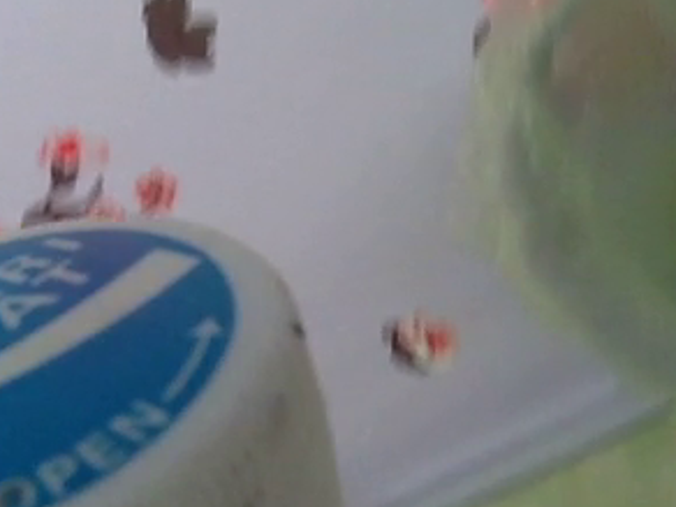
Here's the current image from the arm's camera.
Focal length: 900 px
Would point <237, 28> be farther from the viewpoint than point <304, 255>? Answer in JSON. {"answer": false}
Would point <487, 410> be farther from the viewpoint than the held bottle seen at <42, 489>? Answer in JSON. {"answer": true}
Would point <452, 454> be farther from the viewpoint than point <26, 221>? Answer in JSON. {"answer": true}
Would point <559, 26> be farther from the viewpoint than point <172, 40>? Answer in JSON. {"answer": false}
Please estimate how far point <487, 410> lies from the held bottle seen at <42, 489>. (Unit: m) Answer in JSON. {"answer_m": 0.529}
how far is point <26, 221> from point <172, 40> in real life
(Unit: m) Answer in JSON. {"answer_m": 0.128}
